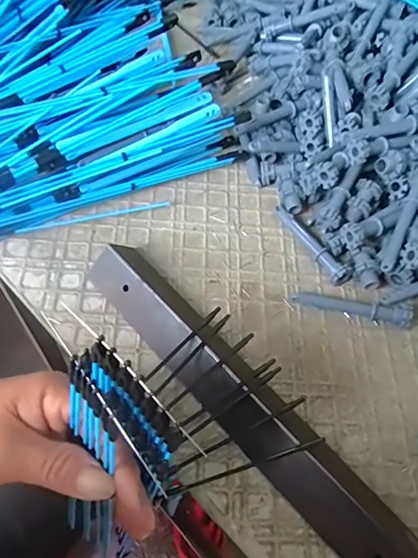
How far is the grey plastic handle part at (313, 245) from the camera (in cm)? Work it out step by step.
Edges: (276, 209), (348, 281)
Real size: about 9.1 cm
Size in the image = sqrt((348 - 276)^2 + (281 - 209)^2) = 102 px
Focal length: about 450 px
Depth = focal length * real size / size in the image = 450 * 9.1 / 102 = 40.1 cm
